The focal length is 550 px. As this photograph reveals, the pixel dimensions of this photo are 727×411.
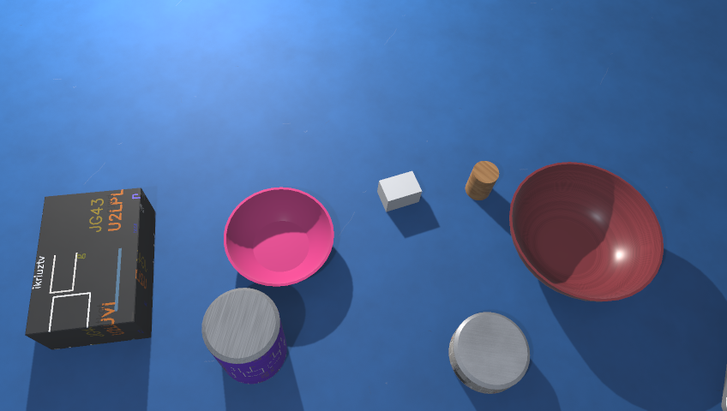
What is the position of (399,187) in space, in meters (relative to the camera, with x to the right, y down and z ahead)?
(0.046, -0.023, 0.698)

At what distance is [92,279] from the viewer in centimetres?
58.1

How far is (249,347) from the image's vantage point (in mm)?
511

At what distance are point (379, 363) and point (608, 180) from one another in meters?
0.366

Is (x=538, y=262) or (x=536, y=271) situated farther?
(x=538, y=262)

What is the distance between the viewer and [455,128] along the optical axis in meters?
0.782

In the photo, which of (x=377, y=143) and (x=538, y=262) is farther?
(x=377, y=143)

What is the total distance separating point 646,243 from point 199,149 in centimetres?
58.3

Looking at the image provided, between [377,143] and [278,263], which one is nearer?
[278,263]

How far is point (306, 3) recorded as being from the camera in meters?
0.884

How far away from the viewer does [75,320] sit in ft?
1.837

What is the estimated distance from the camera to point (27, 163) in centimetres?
71.5

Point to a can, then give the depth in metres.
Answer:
(245, 335), 0.516 metres

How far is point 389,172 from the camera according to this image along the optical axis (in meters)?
0.741

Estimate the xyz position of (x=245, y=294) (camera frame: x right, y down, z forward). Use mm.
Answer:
(-115, 87, 535)

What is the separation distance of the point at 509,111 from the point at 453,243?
236 mm

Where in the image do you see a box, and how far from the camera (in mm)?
(93,270), 586 mm

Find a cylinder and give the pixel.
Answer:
(482,180)

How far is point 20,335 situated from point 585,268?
2.196 feet

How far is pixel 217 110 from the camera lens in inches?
30.45
